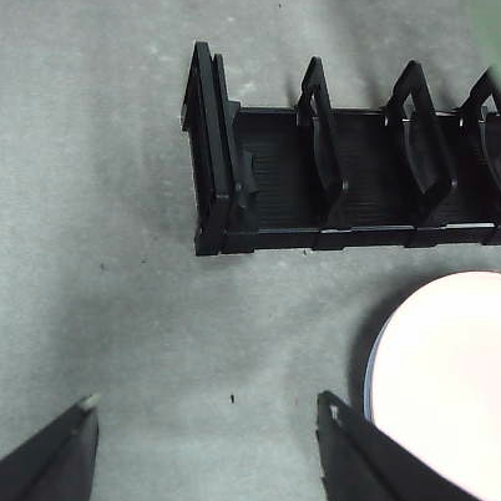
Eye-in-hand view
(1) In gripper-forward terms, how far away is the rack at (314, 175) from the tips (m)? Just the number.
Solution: 0.312
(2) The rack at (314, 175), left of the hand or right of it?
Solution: right
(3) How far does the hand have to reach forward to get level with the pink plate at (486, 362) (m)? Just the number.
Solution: 0.247
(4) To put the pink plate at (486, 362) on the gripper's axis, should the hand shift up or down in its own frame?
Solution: down
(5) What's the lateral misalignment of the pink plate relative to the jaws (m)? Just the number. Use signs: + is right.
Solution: 0.194
